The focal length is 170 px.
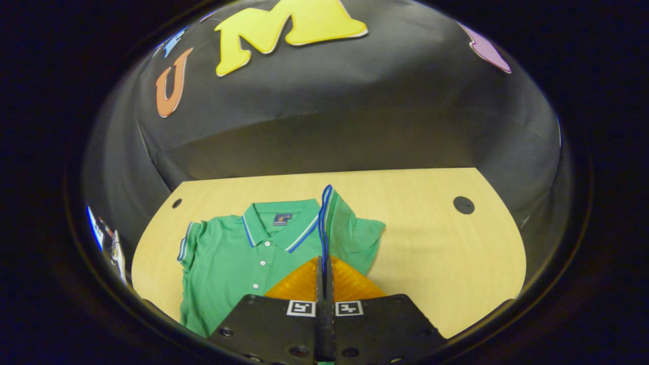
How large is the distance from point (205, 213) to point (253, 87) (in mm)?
368

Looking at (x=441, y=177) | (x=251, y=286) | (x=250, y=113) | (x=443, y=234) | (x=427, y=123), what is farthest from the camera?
(x=441, y=177)

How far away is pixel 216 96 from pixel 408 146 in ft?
1.539

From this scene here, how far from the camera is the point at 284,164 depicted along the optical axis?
1.304 ft

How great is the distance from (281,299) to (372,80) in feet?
1.056

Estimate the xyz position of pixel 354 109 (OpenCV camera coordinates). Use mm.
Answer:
(52, -158, 258)

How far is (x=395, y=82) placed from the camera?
0.202 meters

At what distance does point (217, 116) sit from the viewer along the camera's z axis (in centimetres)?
29.8

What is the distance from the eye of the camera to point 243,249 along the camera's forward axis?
0.799ft

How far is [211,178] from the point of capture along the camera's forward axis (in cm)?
48.2

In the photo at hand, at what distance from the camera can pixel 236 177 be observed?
459 mm

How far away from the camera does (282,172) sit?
1.380ft

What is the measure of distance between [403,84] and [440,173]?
0.266 metres

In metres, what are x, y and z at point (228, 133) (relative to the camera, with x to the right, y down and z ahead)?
(-0.241, -0.149, 0.328)

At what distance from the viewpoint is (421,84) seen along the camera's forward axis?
191mm

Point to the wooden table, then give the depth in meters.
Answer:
(431, 254), 0.194 meters

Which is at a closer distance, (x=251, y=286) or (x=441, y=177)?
(x=251, y=286)

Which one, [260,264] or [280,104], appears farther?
[280,104]
